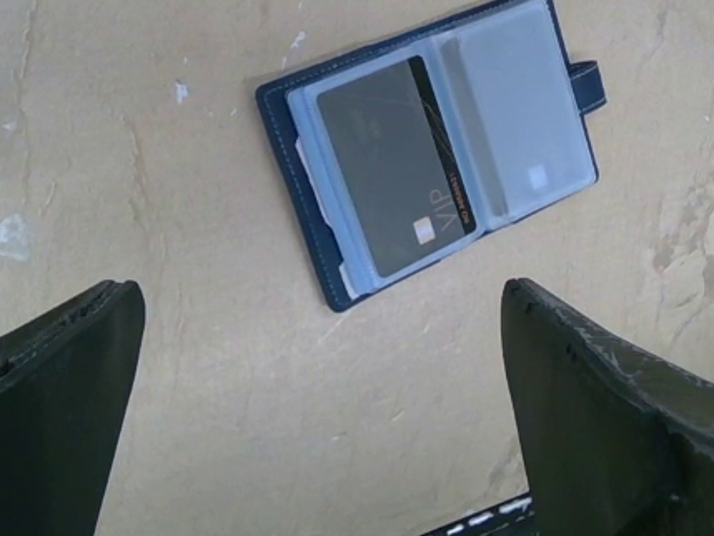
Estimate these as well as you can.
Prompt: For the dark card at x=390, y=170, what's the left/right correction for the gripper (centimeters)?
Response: right: 2.2 cm

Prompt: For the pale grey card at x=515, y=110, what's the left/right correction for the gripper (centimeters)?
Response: right: 8.2 cm

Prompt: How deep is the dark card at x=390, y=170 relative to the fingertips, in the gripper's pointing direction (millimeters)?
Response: about 130 mm

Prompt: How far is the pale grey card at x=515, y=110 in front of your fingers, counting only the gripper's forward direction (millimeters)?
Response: about 166 mm

